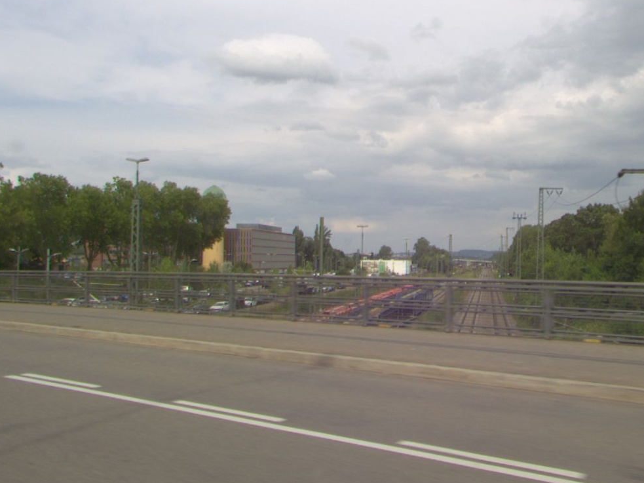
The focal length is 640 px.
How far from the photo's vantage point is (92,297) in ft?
66.1

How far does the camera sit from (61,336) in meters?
14.1

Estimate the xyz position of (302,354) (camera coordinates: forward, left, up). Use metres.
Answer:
(10.27, 0.28, -1.71)

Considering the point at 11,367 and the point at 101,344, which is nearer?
the point at 11,367

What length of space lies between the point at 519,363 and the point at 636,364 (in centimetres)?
166

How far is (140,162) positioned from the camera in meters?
36.5

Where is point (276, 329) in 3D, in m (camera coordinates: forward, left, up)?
(13.47, 0.88, -1.74)

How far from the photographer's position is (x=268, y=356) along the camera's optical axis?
34.8 ft

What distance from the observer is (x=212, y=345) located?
1147 centimetres

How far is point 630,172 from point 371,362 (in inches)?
624

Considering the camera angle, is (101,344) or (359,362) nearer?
(359,362)

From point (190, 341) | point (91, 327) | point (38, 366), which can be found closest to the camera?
point (38, 366)

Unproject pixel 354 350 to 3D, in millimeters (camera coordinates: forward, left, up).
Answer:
(10451, -554, -1704)

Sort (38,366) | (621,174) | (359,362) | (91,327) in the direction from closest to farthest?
(359,362), (38,366), (91,327), (621,174)

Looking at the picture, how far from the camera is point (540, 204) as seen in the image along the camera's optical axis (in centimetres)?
6937

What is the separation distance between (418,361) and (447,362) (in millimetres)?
410

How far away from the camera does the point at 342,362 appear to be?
9.64m

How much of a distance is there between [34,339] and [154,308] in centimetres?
485

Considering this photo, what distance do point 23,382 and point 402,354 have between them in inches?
203

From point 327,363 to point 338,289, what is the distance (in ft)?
14.6

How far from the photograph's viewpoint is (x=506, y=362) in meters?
9.05

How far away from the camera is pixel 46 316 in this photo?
659 inches
